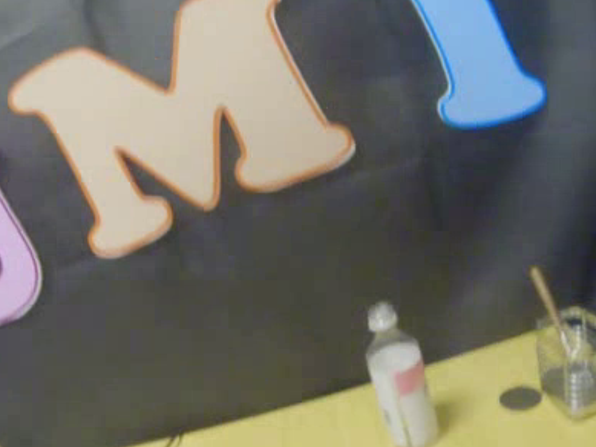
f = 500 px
How far away from the viewer does point [500, 175] sit, in centimeters? Digits only. 63.1
distance camera point [155, 126]
(Unit: centimeters) Digits only. 60.7
Any idea how far point [155, 126] is from point [438, 31], in centimeters? Digits only. 38.8
Need to know if point [109, 29] is further from the camera than point [409, 417]. Return a boolean. true
the depth at point [241, 37], in centimeters? Digits only. 58.8
Work out how far point [143, 40] is from the camera's viewpoint. (Unit: centimeters) Digits only. 58.5
Quick check: how far is point [409, 417] from point [241, 37], in centimeters? Digits only. 55.5
